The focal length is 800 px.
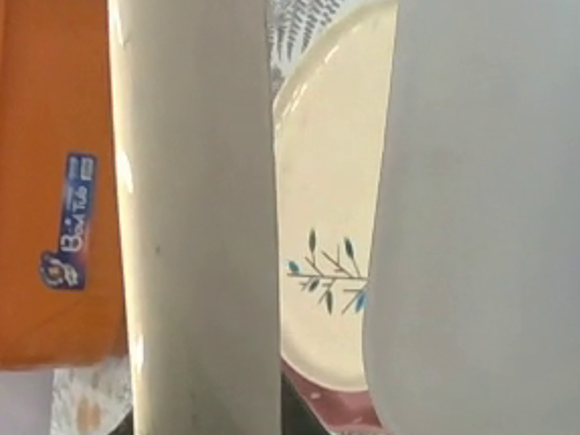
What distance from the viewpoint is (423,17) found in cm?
26.3

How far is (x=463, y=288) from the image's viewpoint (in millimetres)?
269

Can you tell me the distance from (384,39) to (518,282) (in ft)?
0.640

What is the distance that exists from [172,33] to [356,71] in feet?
1.253

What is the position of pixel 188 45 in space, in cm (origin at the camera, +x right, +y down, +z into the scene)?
(-1.0, -1.6, 7.6)

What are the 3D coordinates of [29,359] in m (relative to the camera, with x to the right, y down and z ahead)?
(-0.233, 0.126, 0.687)

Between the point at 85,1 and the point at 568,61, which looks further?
the point at 85,1

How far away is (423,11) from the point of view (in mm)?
263

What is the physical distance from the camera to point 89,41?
69.5cm

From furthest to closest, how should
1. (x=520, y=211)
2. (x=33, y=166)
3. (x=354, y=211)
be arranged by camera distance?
1. (x=33, y=166)
2. (x=354, y=211)
3. (x=520, y=211)

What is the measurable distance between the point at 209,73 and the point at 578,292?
0.808 ft

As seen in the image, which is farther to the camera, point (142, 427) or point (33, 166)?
point (33, 166)

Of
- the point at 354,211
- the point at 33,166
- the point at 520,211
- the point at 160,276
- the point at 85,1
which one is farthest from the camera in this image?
the point at 85,1

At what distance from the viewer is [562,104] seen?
0.933 feet

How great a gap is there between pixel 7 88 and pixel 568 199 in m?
0.495

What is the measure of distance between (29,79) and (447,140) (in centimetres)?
48.3

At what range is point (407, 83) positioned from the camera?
10.36 inches

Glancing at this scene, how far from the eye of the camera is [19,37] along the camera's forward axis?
0.651 meters

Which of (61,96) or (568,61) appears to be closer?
(568,61)

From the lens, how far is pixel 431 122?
263mm

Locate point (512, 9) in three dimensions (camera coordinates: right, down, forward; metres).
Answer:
(0.072, -0.068, 0.272)

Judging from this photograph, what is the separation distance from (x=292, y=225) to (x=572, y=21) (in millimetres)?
227

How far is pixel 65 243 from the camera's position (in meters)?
0.682
